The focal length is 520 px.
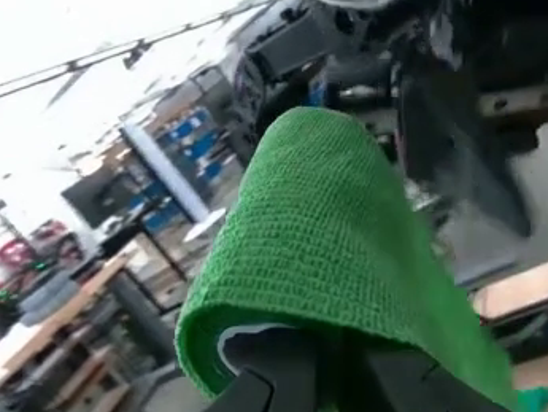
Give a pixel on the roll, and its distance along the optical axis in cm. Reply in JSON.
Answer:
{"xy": [323, 247], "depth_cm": 9.8}

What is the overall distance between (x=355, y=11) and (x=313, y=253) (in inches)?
10.65

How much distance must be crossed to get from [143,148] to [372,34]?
3.516 metres

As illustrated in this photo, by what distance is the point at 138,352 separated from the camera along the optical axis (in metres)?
2.902

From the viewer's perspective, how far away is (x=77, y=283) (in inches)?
81.79

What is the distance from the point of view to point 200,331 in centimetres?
9.6

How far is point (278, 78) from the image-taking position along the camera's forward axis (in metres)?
0.462

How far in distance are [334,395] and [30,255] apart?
14.846 ft

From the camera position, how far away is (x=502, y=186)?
0.194 metres

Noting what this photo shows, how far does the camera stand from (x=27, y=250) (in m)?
4.150

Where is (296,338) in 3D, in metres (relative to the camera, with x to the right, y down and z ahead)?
(0.004, 0.022, 0.084)

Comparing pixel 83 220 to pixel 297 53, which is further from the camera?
pixel 83 220

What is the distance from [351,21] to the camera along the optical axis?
335 millimetres

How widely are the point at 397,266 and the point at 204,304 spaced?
42 mm

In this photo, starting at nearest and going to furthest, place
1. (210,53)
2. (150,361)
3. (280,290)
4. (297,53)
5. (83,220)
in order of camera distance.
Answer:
(280,290)
(297,53)
(150,361)
(83,220)
(210,53)

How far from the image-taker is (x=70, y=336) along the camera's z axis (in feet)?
8.714

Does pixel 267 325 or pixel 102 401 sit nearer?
pixel 267 325

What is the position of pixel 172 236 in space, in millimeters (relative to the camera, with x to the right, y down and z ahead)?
(-929, 281, 4715)
